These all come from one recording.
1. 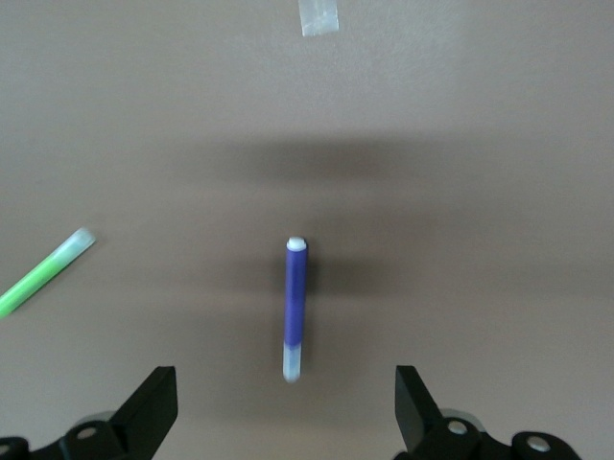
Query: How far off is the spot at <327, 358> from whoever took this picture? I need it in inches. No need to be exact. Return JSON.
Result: {"result_in": 13}
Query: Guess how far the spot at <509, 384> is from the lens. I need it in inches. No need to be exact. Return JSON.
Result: {"result_in": 13}
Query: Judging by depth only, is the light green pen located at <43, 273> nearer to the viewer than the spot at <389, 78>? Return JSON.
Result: {"result": false}
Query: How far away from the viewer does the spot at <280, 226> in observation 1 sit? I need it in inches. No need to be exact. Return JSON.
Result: {"result_in": 11}
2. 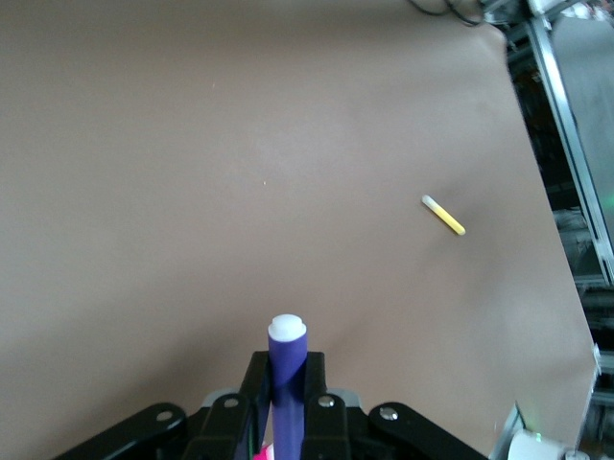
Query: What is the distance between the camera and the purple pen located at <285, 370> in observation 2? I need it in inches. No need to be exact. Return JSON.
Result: {"result_in": 6}
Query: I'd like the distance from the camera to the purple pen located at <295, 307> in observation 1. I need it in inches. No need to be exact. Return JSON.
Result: {"result_in": 12}
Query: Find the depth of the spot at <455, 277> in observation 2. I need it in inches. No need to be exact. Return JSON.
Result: {"result_in": 29}
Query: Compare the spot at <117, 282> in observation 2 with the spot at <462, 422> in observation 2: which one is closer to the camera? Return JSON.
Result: {"result": "spot at <117, 282> in observation 2"}
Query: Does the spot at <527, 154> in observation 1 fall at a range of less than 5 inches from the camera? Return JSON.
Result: {"result": false}
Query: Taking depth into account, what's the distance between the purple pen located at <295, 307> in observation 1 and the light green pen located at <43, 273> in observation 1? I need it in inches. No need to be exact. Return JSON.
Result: {"result_in": 9}
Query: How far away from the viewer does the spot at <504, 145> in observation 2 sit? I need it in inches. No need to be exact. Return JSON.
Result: {"result_in": 40}
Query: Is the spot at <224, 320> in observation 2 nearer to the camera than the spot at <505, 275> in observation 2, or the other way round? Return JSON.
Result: {"result": "spot at <224, 320> in observation 2"}
